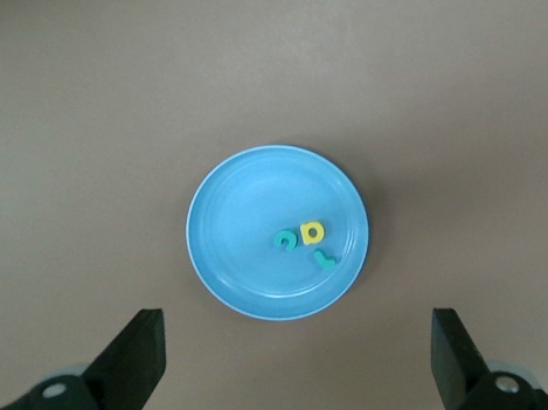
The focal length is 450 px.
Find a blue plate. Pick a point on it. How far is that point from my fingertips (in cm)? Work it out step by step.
Where the fingertips would meet: pixel (300, 317), depth ≈ 16.4 cm
Blue plate: pixel (271, 188), depth ≈ 50.4 cm
Forward = object depth - fingertip depth = 50.4 - 16.4 = 34.0 cm
Right of the fingertips ≈ -5.3 cm
Down from the fingertips ≈ -1.5 cm
Straight-line distance = √(forward² + right² + down²) = √(34.0² + (-5.3)² + (-1.5)²) = 34.4 cm
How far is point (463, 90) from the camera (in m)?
0.497
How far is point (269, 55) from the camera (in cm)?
49.1
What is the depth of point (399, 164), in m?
0.507
